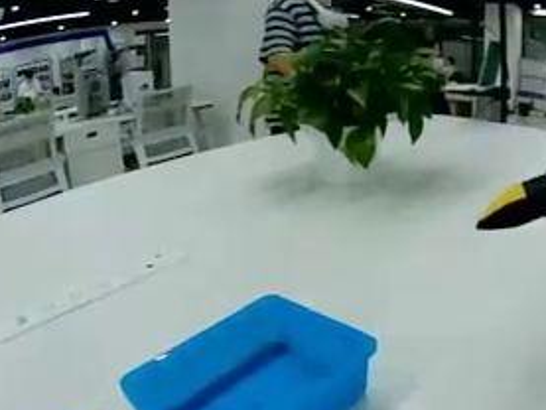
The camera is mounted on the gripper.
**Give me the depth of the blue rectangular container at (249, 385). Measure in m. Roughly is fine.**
0.33 m

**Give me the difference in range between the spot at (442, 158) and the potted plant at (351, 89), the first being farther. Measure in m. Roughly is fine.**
0.36 m

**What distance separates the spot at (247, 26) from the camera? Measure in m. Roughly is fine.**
3.13 m

